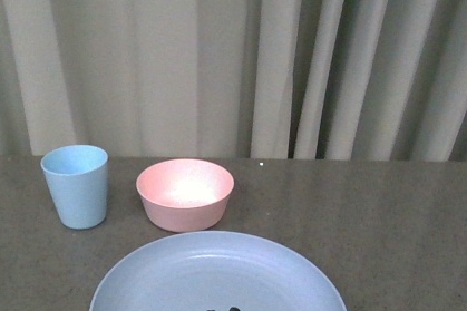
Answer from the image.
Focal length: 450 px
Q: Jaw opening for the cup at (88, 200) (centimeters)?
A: 6.6 centimeters
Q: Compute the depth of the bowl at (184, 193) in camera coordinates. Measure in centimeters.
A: 60.5 centimeters
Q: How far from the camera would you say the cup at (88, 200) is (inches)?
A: 20.7 inches
